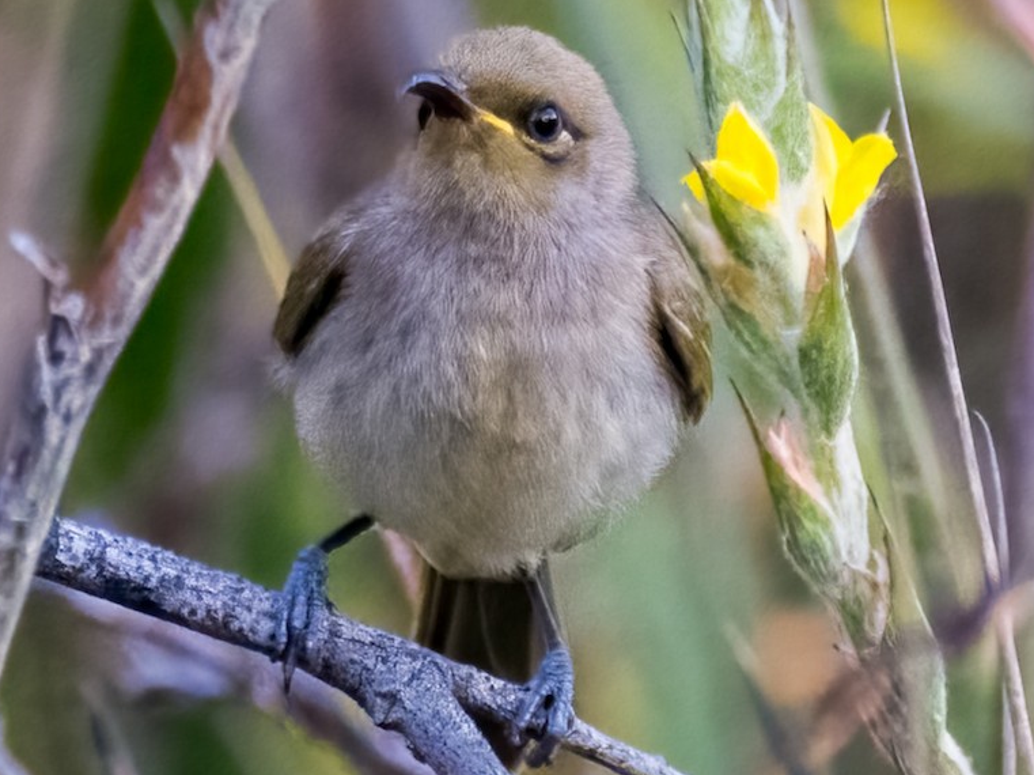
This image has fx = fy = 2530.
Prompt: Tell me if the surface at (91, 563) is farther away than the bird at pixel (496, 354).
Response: No

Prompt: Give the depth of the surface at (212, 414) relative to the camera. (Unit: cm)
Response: 33.4

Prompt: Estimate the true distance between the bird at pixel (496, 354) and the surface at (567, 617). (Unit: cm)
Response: 5.8

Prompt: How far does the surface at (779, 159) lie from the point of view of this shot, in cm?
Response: 21.8

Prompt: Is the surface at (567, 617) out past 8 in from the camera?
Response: Yes

